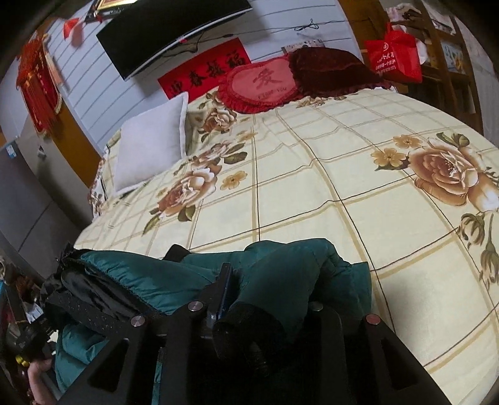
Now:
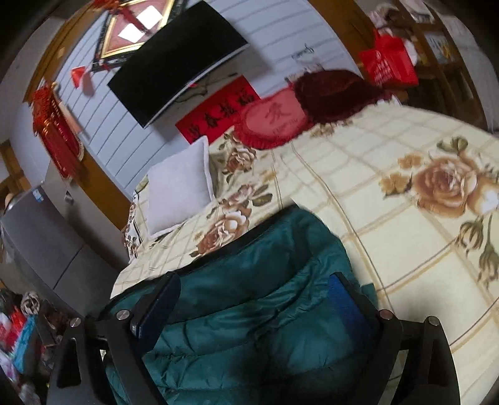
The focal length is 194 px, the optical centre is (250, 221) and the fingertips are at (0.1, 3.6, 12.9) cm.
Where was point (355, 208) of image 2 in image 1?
[342, 175]
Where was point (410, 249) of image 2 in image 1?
[407, 229]
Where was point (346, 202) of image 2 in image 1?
[332, 167]
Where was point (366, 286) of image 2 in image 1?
[355, 263]
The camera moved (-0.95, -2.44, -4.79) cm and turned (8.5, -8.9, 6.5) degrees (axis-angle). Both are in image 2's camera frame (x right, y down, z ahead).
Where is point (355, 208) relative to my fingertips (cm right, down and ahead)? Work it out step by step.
Match in image 1: (342, 175)
Lens distortion: too large to triangulate
Estimated depth: about 27.2 cm
Right of the camera: about 16.3 cm
Down from the camera: about -2.0 cm
Offset = (right, down, depth) - fingertips = (16.3, -2.0, 27.2) - (0.1, 3.6, 12.9) = (16.2, -5.6, 14.3) cm
Between the fingers? no
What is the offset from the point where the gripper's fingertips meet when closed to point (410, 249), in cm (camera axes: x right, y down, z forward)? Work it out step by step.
Match in image 1: (407, 229)
Lens distortion: too large to triangulate
Estimated depth: about 16.7 cm
Right of the camera: about 18.7 cm
Down from the camera: about 3.3 cm
Offset = (right, down, depth) - fingertips = (18.7, 3.3, 16.7) - (0.1, 3.6, 12.9) = (18.6, -0.3, 3.8) cm
Between the fingers? no
